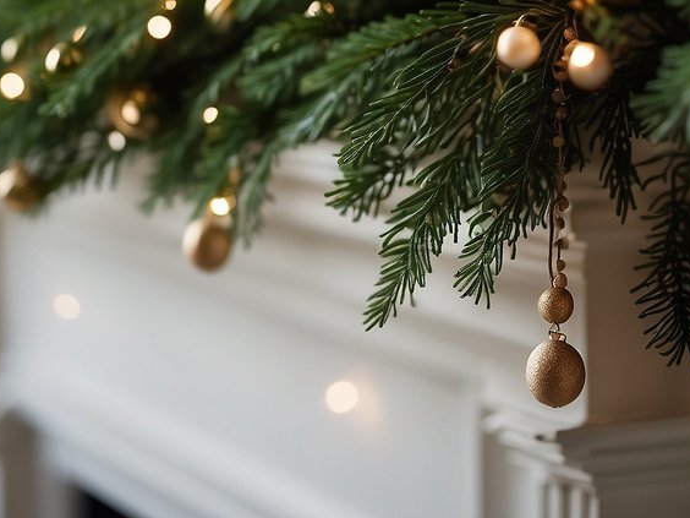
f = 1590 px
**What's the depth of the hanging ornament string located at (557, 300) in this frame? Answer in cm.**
about 62.2 cm

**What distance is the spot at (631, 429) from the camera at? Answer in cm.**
about 68.8 cm

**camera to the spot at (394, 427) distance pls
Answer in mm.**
about 799 mm

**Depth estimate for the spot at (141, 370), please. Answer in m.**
about 0.965 m

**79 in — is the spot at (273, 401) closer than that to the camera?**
yes

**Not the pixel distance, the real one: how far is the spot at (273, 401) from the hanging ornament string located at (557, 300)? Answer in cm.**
about 28.1 cm

